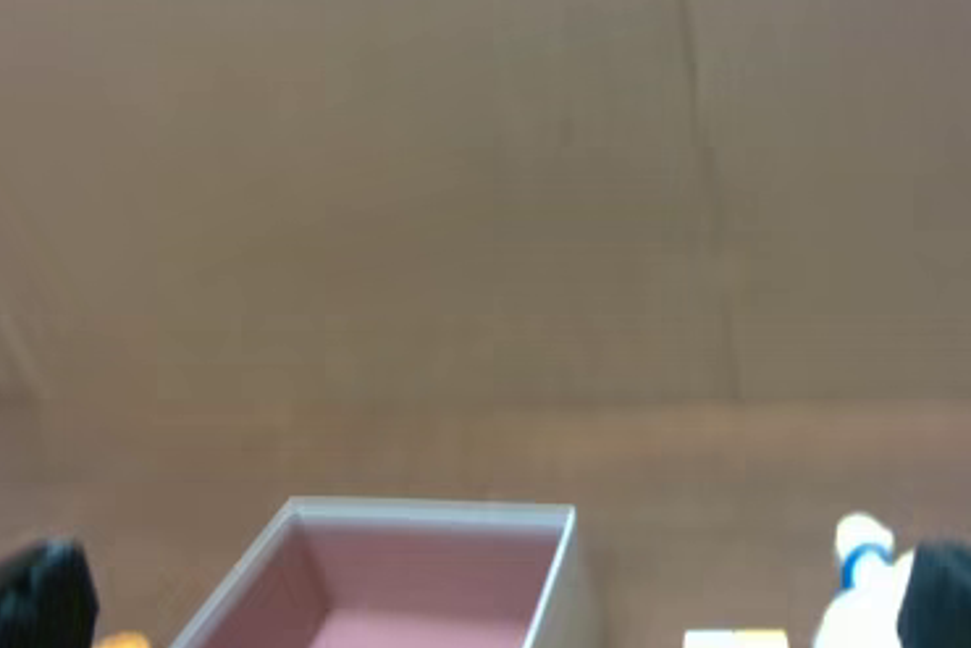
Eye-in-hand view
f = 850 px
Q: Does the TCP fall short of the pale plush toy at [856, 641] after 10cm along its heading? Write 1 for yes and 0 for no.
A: 1
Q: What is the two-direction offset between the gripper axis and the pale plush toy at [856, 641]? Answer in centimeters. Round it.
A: 16 right, 23 down
